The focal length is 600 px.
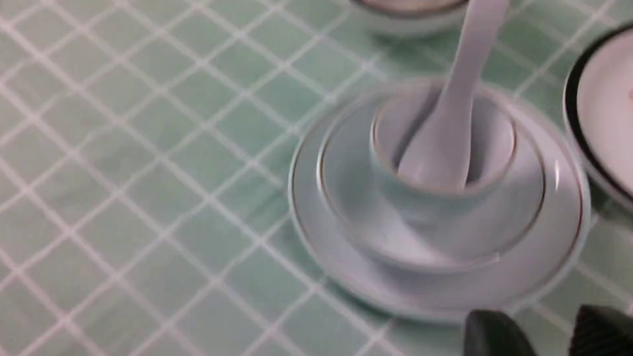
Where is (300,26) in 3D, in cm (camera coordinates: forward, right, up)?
(46.8, -1.2, 11.7)

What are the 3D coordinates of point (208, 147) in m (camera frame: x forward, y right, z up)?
(0.417, -0.075, 0.021)

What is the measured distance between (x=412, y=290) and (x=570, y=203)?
0.112 meters

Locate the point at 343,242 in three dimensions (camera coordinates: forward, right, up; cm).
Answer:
(36.0, 1.6, -3.9)

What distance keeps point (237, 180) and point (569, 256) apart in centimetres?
21.2

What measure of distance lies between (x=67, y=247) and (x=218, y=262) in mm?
99

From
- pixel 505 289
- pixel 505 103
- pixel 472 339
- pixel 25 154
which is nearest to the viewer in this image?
pixel 472 339

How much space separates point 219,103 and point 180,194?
0.077 meters

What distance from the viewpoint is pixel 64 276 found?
0.375m

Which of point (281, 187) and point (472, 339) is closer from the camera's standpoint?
point (472, 339)

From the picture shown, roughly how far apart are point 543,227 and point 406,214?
0.284 feet

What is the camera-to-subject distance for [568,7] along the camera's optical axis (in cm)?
46.1

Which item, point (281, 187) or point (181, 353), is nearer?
point (181, 353)

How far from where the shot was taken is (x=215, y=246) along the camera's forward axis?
380mm

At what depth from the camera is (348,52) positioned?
45.2 centimetres

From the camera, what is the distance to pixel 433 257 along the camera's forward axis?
328 mm

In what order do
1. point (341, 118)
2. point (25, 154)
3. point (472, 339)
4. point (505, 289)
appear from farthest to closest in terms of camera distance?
point (25, 154) → point (341, 118) → point (505, 289) → point (472, 339)

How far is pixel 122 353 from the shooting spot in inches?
13.75

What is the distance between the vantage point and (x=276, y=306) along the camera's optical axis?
0.357 meters

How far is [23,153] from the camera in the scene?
1.387 feet

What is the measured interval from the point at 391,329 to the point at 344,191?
0.285 ft

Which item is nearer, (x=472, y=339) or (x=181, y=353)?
(x=472, y=339)

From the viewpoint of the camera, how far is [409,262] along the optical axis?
0.325 m
